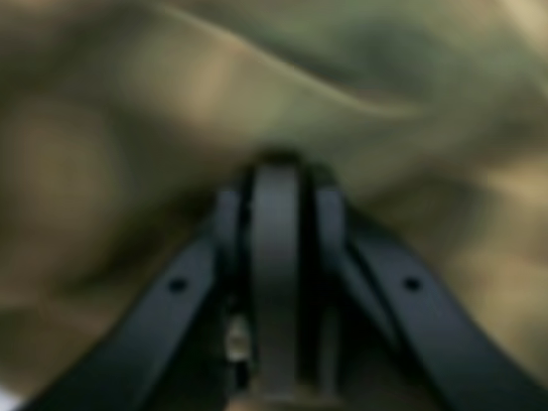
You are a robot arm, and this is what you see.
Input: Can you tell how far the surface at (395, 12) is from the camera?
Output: 4.6 in
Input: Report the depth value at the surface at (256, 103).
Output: 4.5 in
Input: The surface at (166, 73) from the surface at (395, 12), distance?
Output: 1.9 in
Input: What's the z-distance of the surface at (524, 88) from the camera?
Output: 4.3 in
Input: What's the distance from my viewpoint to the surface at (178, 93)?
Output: 4.5 in
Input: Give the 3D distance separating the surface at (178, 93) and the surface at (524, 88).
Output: 2.7 in
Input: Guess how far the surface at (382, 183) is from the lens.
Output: 4.4 in
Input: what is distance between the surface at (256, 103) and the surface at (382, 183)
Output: 1.2 in
